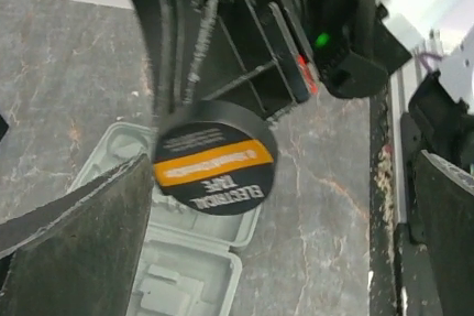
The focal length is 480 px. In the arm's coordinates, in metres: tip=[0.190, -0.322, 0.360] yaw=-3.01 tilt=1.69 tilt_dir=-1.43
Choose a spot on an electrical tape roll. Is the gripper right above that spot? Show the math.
Electrical tape roll: at (216, 150)
Where the gripper would land: below the image
Error right in the image ≈ -0.022 m
Error up in the image ≈ 0.011 m
Image right, in the arm's axes = (cos(yaw), sin(yaw)) = (cos(-3.01), sin(-3.01)) = (-0.991, -0.131)
Image up, in the arm's axes = (-sin(yaw), cos(yaw)) = (0.131, -0.991)
Move = error right · image right + error up · image up = -0.022 · (-0.991, -0.131) + 0.011 · (0.131, -0.991) = (0.023, -0.008) m
Goal = tip + move = (0.190, -0.322) + (0.023, -0.008) = (0.213, -0.330) m
Length of the move = √(0.023² + (-0.008)²) = 0.024 m
Lined up (within 0.02 m)? 0.024 ≥ 0.02, so no
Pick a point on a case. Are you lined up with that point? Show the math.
Case: at (187, 279)
Where the gripper would land: below the image
Error right in the image ≈ -0.073 m
Error up in the image ≈ 0.123 m
Image right, in the arm's axes = (cos(yaw), sin(yaw)) = (cos(-3.01), sin(-3.01)) = (-0.991, -0.131)
Image up, in the arm's axes = (-sin(yaw), cos(yaw)) = (0.131, -0.991)
Move = error right · image right + error up · image up = -0.073 · (-0.991, -0.131) + 0.123 · (0.131, -0.991) = (0.088, -0.112) m
Goal = tip + move = (0.190, -0.322) + (0.088, -0.112) = (0.278, -0.434) m
Length of the move = √(0.088² + (-0.112)²) = 0.142 m
Lined up (within 0.02 m)? 0.142 ≥ 0.02, so no
